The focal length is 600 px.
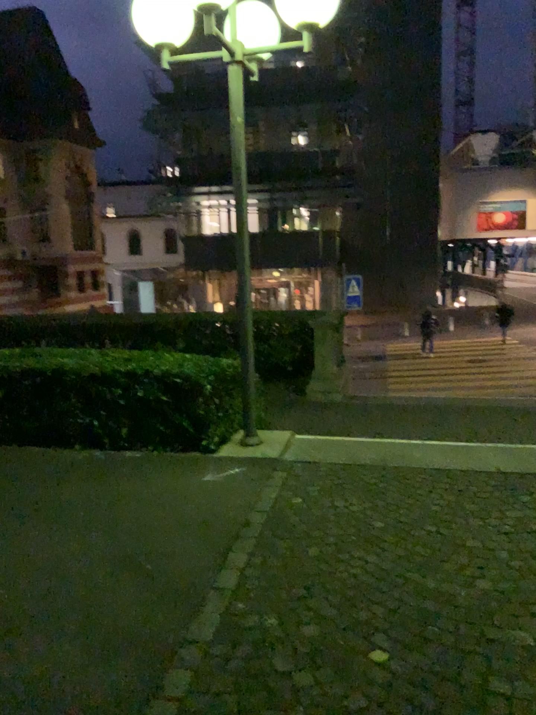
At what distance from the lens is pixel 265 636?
258 cm

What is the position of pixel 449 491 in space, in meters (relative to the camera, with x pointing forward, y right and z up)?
(4.16, 1.28, -0.99)

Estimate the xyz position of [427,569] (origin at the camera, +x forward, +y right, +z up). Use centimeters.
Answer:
(312, 84, -115)

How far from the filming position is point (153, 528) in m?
3.70

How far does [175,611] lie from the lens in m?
2.78

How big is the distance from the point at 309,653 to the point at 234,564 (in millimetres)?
842

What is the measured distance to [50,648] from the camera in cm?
255

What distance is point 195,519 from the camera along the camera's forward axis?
12.5ft

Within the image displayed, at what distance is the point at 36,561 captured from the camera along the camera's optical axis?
10.9 ft

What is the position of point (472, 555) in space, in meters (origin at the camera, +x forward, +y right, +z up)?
(3.26, 1.12, -1.13)

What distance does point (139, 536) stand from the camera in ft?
11.8

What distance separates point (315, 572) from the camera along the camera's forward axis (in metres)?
3.12

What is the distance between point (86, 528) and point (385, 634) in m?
2.03

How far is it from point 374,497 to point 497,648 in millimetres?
1674

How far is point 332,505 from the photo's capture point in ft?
13.1
